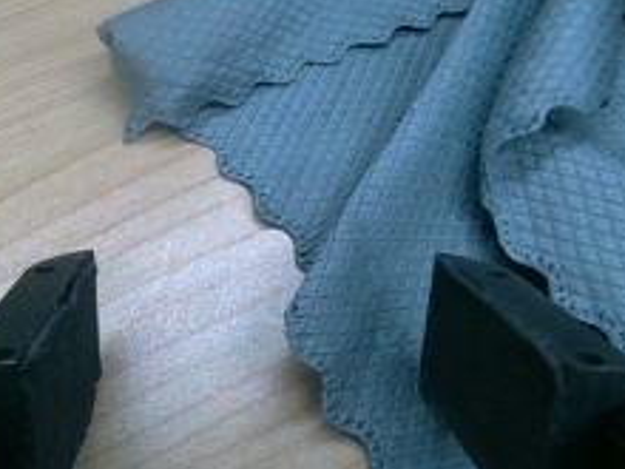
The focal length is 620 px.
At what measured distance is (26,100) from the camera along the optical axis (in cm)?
13.3

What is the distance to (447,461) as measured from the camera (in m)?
0.090

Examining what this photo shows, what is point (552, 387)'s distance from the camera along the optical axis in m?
0.069

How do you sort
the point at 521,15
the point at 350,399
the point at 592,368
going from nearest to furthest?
the point at 592,368
the point at 350,399
the point at 521,15

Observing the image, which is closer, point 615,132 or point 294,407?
point 294,407

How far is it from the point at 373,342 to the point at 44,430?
52mm

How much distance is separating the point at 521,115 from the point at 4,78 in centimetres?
11.0

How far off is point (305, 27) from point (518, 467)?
10.2cm

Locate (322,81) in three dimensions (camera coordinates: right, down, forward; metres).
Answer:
(0.001, -0.033, 0.137)

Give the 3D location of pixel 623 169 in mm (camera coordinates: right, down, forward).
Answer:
(54, -11, 121)

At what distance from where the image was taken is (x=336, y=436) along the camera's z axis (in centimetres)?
9.7

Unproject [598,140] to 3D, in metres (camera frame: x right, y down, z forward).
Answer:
(0.052, -0.017, 0.128)

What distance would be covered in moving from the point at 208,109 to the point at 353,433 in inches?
2.78

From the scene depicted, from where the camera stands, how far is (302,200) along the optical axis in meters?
0.113

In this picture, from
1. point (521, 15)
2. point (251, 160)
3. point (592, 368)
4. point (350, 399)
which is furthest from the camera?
point (521, 15)

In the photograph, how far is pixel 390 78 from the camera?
13.9 centimetres

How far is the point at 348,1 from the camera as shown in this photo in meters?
0.147

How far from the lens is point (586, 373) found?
68 mm

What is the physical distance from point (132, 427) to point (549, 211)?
79 mm

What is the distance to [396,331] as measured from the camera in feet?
0.327

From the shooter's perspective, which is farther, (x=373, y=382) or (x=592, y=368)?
(x=373, y=382)

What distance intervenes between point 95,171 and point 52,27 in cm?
4.8
